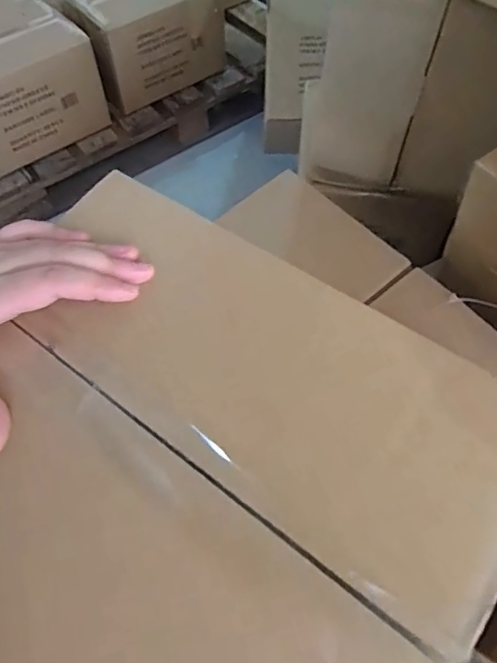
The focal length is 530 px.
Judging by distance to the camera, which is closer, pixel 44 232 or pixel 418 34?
pixel 44 232

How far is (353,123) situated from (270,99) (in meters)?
0.491

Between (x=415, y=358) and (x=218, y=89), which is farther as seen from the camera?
(x=218, y=89)

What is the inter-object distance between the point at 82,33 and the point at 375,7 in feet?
2.350

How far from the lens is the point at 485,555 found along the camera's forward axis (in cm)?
23.3

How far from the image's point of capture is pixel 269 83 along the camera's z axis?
113.5cm

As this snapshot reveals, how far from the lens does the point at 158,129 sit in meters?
1.271

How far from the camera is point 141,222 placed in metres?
0.329

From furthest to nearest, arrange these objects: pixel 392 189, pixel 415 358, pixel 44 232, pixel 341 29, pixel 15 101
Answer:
pixel 15 101 > pixel 392 189 > pixel 341 29 > pixel 44 232 > pixel 415 358

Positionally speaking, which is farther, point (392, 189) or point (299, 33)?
point (299, 33)

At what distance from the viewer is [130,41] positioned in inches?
44.53

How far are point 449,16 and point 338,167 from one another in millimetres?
264

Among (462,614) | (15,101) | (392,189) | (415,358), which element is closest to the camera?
(462,614)

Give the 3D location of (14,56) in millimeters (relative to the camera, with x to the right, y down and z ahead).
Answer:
(-492, -578, 1032)

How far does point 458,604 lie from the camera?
0.227m

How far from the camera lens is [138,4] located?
3.798 ft

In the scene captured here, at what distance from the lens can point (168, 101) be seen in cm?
131.1

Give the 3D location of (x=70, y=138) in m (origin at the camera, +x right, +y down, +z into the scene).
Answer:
(-0.411, -0.447, 1.158)

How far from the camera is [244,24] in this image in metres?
1.454

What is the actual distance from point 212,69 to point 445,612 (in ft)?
4.373

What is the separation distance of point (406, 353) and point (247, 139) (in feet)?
4.016

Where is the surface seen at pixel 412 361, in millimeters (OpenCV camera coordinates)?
(83, 14, 278)

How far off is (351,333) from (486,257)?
0.434m
